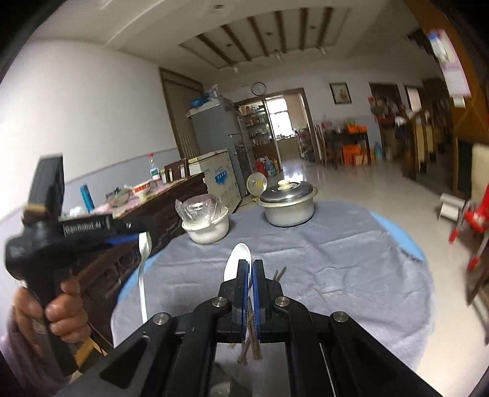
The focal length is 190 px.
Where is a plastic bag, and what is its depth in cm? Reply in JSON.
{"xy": [199, 210], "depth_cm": 62.0}
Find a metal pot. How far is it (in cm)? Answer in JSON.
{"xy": [287, 203], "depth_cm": 58.1}
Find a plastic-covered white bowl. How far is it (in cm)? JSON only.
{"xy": [207, 234], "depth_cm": 63.8}
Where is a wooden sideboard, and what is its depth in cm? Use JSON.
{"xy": [102, 272], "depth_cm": 44.0}
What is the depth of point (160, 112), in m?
2.170
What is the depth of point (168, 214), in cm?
79.9
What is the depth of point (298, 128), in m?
4.415
